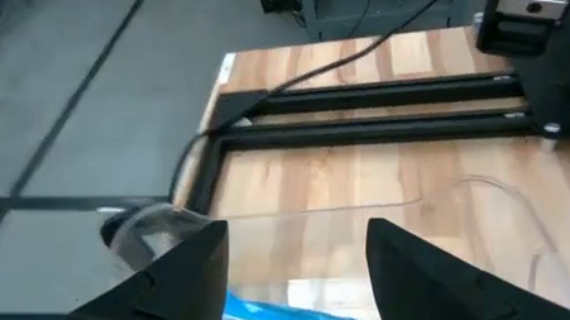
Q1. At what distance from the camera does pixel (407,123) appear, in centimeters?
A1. 40.7 centimeters.

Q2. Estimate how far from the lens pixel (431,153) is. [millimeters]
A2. 392 millimeters.

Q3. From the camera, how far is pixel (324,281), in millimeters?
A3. 326 millimeters.

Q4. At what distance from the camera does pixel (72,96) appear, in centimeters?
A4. 222.4 centimeters.

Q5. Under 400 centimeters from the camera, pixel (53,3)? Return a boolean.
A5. True

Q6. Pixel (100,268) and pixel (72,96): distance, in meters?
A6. 1.222 meters.

